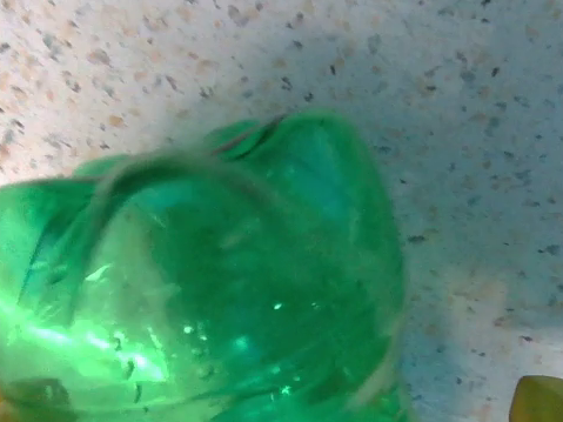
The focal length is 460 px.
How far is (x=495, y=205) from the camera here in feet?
0.33

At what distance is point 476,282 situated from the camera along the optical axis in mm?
104

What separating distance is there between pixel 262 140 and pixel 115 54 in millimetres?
40

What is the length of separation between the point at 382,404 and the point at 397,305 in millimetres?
23

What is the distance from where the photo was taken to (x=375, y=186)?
0.10 meters

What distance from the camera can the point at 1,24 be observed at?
0.320ft

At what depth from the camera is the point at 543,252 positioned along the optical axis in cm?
10.2

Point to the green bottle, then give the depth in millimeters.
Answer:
[195, 320], 67 millimeters

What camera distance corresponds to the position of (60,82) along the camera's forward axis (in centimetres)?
10.0

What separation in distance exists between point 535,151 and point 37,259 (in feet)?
0.32

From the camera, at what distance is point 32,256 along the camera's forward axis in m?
0.07

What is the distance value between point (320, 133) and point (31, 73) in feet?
0.21

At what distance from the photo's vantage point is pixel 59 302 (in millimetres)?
67

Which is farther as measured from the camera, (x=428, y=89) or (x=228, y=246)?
(x=428, y=89)

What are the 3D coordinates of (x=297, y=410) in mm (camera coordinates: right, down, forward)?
(3, 32, 73)

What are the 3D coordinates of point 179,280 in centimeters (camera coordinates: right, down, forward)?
(-1.5, 1.0, 6.6)

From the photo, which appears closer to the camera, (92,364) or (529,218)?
(92,364)
